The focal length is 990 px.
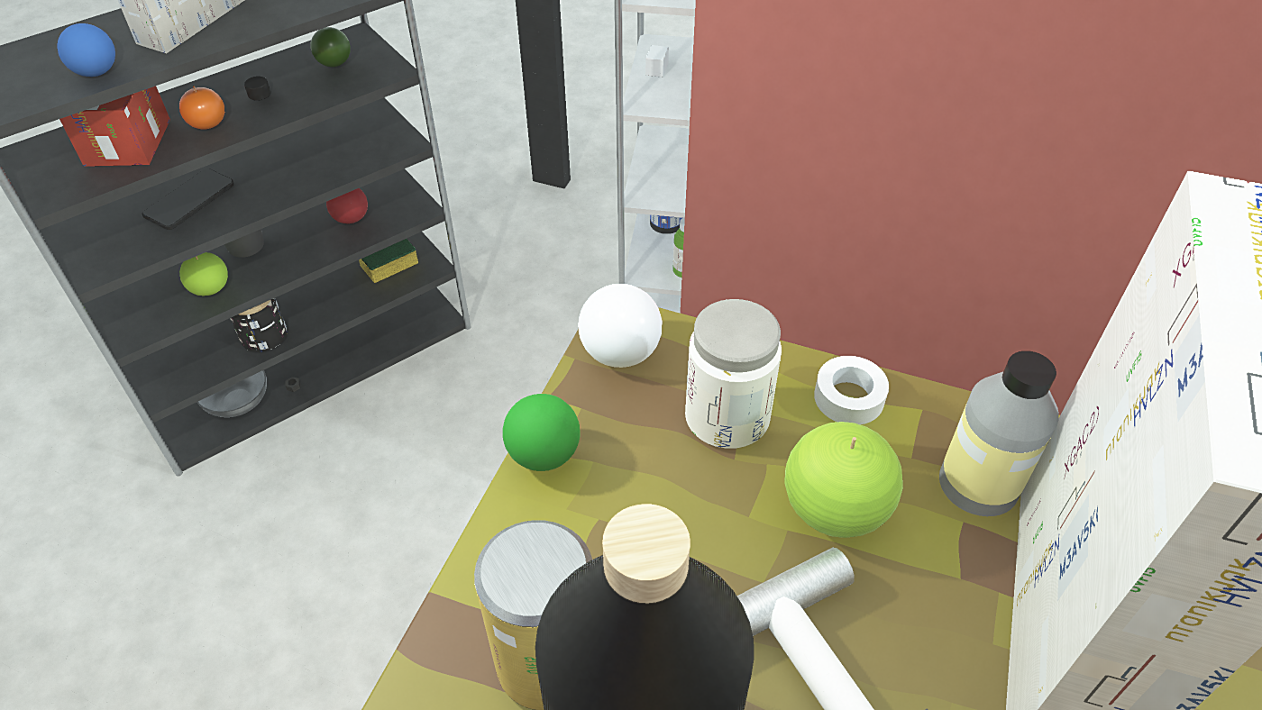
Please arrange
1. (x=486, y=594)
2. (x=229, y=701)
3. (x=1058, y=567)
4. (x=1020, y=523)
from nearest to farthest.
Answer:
(x=486, y=594)
(x=1058, y=567)
(x=1020, y=523)
(x=229, y=701)

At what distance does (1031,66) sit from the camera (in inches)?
34.22

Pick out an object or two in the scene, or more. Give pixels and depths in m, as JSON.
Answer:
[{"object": "ball", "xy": [620, 325], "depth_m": 0.754}]

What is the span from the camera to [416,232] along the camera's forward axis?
1835 millimetres

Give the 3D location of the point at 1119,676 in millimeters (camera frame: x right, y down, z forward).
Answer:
(245, 161, 495)

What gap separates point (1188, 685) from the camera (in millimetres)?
481

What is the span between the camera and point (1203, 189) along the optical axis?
0.493 metres

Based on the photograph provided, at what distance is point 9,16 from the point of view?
9.621 feet

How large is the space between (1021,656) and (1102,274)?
1.728 ft

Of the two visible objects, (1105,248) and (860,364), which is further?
(1105,248)

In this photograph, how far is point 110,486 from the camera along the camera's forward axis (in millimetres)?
1820

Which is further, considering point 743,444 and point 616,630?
point 743,444

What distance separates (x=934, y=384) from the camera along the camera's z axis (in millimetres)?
789

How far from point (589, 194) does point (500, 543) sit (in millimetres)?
1889

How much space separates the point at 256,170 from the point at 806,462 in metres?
1.342

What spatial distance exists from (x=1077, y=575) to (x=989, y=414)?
0.465 feet

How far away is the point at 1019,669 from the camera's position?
60.4 cm

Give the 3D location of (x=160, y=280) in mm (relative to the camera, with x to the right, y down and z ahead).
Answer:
(-824, -130, 1730)
